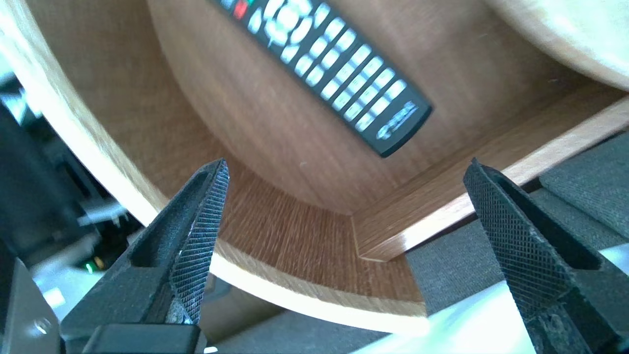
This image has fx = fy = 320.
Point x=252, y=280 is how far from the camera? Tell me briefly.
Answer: In camera coordinates, point x=252, y=280 has a depth of 0.156 m.
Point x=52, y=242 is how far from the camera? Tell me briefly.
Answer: In camera coordinates, point x=52, y=242 has a depth of 0.294 m.
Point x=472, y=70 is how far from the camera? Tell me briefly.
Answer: In camera coordinates, point x=472, y=70 has a depth of 0.223 m.
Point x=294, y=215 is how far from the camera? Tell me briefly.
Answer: In camera coordinates, point x=294, y=215 has a depth of 0.230 m.
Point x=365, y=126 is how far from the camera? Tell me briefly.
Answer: In camera coordinates, point x=365, y=126 has a depth of 0.217 m.
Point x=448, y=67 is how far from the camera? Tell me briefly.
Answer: In camera coordinates, point x=448, y=67 has a depth of 0.224 m.
